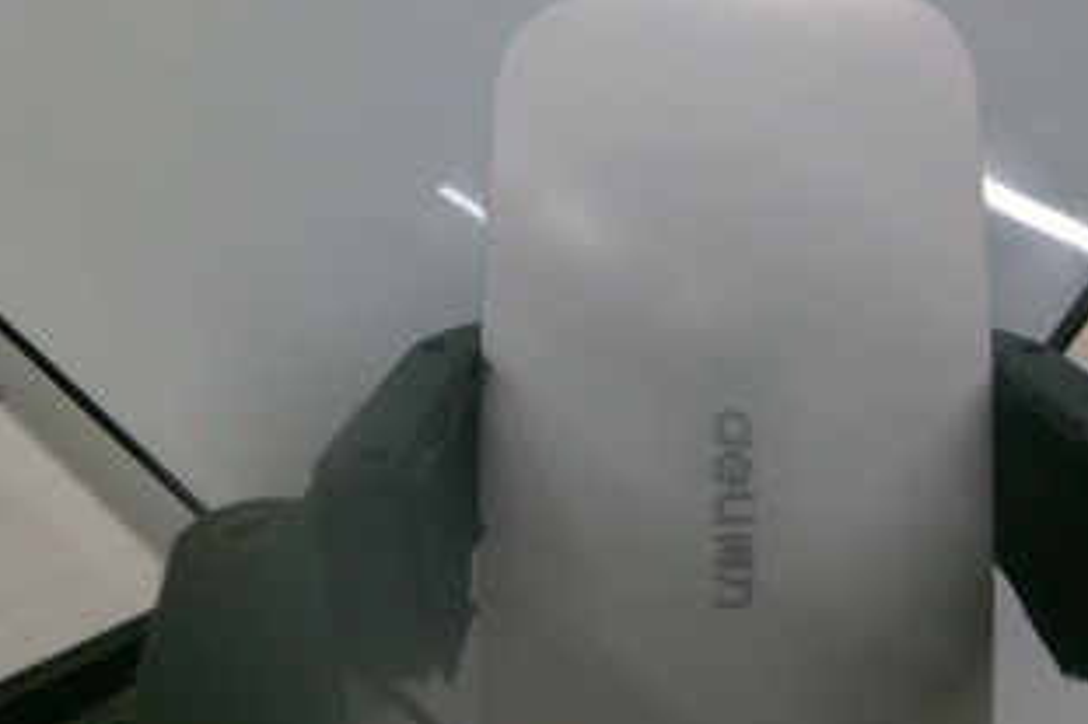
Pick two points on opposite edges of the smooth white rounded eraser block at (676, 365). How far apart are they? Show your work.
Actual span ≈ 5.7 cm
Edges: (491, 365), (988, 365)
Span in the image = 988 − 491 = 497 px
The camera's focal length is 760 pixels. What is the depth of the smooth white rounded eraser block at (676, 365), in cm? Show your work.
Depth = focal length × actual span / span in the image = 760 × 5.7 / 497 = 8.7 cm
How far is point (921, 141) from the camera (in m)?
0.088
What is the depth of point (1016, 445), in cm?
8.3
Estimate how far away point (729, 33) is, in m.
0.092
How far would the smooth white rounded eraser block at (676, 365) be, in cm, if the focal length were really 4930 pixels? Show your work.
Depth = focal length × actual span / span in the image = 4930 × 5.7 / 497 = 56.5 cm
